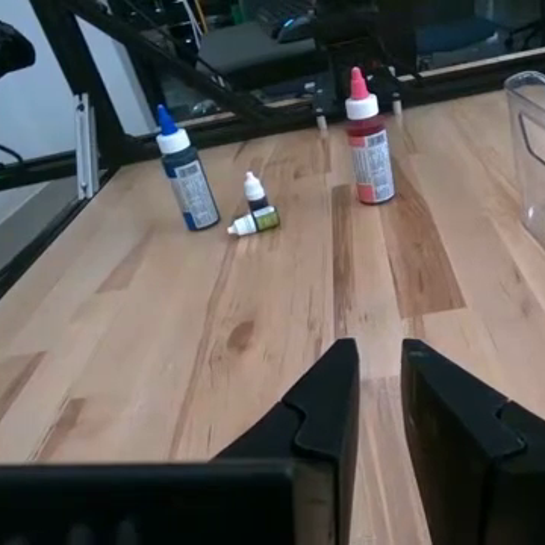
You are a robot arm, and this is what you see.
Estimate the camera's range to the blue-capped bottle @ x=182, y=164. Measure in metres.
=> 0.458 metres
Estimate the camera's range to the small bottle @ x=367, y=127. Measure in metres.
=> 0.427 metres
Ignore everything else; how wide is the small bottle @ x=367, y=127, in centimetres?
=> 3.4 centimetres
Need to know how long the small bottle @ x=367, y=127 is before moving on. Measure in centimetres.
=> 11.9 centimetres
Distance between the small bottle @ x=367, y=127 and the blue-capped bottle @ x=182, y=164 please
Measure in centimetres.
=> 17.5 centimetres
